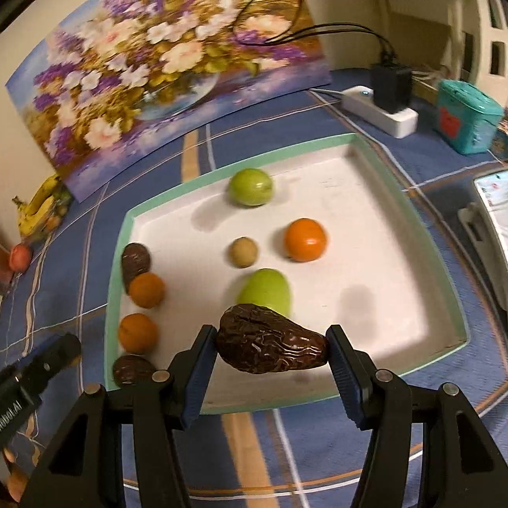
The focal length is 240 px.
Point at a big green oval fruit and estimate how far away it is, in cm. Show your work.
Location: (267, 288)
Endpoints: (246, 284), (290, 296)
Apparent span = sqrt((290 - 246)^2 + (296 - 284)^2) = 46 px
True span ≈ 3.1 cm
Depth = focal length * true span / apparent span = 240 * 3.1 / 46 = 16.2 cm
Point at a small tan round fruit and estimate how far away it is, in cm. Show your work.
Location: (243, 249)
Endpoints: (237, 238), (250, 265)
Apparent span = sqrt((250 - 237)^2 + (265 - 238)^2) = 30 px
True span ≈ 2.5 cm
Depth = focal length * true span / apparent span = 240 * 2.5 / 30 = 20.0 cm
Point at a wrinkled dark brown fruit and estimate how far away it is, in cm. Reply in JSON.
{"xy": [256, 339], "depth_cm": 9.9}
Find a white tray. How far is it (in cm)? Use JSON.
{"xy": [380, 281], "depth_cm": 17.6}
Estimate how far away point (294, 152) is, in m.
0.24
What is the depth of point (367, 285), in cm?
17.8
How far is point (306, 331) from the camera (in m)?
0.10
